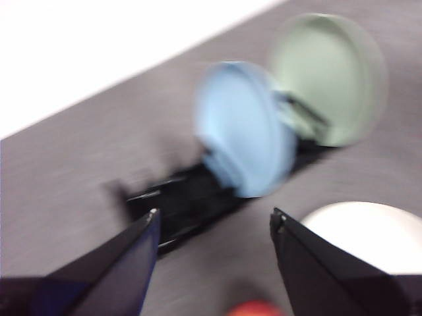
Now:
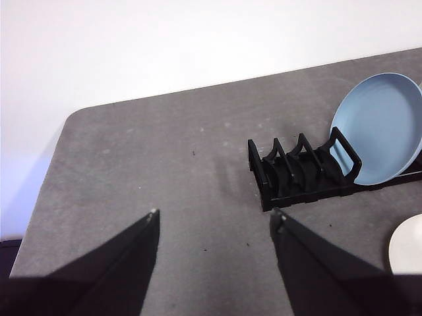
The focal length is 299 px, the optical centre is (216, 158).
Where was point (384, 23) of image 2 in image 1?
out of view
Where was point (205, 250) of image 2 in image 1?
out of view
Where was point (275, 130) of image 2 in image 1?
[153, 147]
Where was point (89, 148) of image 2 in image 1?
out of view
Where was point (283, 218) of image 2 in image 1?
on the gripper
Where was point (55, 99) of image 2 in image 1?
out of view
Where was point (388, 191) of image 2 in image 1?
[280, 192]
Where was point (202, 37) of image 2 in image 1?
[35, 56]
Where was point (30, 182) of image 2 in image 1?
out of view
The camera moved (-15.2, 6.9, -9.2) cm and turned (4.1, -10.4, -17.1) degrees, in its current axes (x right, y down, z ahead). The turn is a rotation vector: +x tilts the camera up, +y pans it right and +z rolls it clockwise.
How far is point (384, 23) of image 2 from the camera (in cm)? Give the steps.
In image 1: out of view, so can't triangulate
Depth ≈ 83.7 cm
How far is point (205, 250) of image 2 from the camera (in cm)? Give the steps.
In image 1: out of view, so can't triangulate
Depth ≈ 50.8 cm
